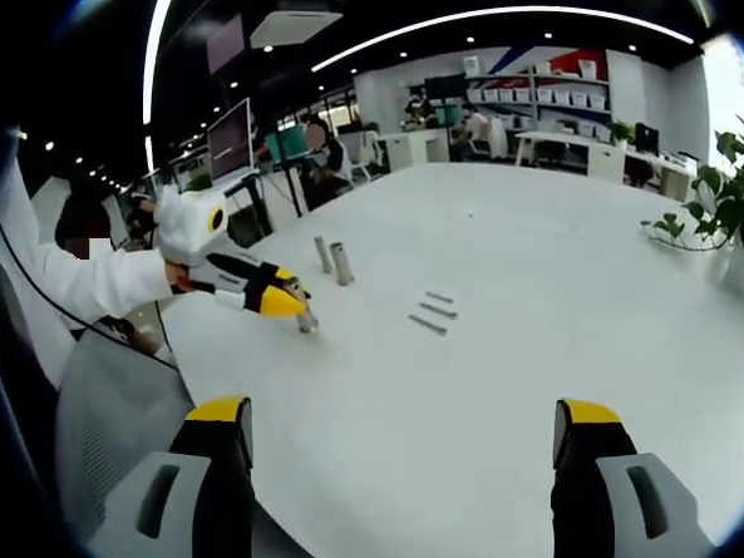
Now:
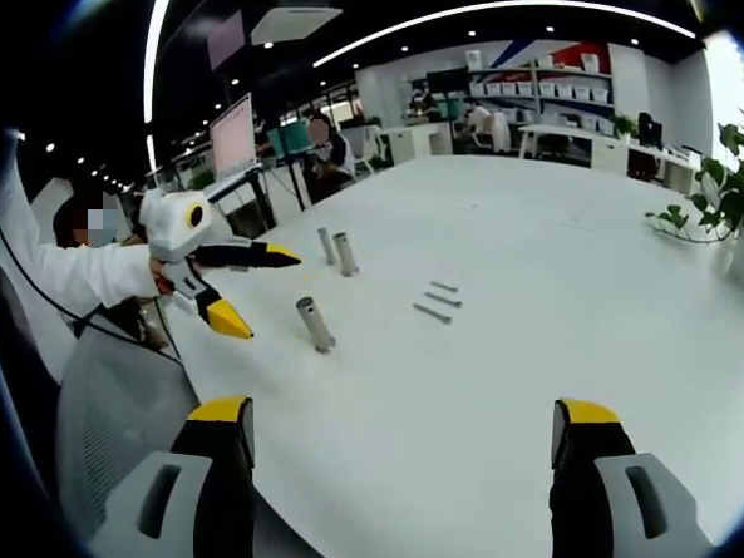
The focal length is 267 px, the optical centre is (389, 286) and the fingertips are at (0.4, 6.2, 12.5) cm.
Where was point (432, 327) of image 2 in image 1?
[427, 338]
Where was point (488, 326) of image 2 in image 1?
[483, 336]
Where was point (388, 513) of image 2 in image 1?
[384, 516]
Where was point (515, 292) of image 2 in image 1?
[509, 303]
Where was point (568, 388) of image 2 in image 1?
[566, 390]
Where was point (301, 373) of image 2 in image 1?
[298, 378]
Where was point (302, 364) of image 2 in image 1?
[299, 370]
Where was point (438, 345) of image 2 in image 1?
[433, 355]
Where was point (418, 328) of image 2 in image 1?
[413, 338]
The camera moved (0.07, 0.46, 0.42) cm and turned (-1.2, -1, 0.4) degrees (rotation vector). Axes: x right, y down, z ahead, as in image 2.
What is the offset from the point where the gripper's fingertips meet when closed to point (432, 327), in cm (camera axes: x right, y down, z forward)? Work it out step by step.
In image 1: (427, 338)
Lens distortion: small
Corrected for the turn = (427, 338) rotated by (1.2, 1, -0.4) degrees = (432, 332)
Disparity in y = 332 - 327 = 5 px, too small to triangulate
Estimated depth ~ 28.3 cm
Right of the camera ~ 4.6 cm
Down from the camera ~ 4.5 cm
From the fingertips = (right, down, depth) - fingertips = (4.6, 4.5, 28.3) - (0.4, 6.2, 12.5) = (4.2, -1.7, 15.8) cm
Would the fingertips close on that exact spot? no
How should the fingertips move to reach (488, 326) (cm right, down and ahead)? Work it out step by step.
In image 1: (483, 336)
Lens distortion: small
Corrected for the turn = (483, 336) rotated by (1.2, 1, -0.4) degrees = (488, 330)
Disparity in y = 330 - 326 = 4 px, too small to triangulate
Estimated depth ~ 26.7 cm
Right of the camera ~ 10.5 cm
Down from the camera ~ 4.3 cm
From the fingertips = (right, down, depth) - fingertips = (10.5, 4.3, 26.7) - (0.4, 6.2, 12.5) = (10.1, -1.9, 14.2) cm
Would the fingertips close on that exact spot? no
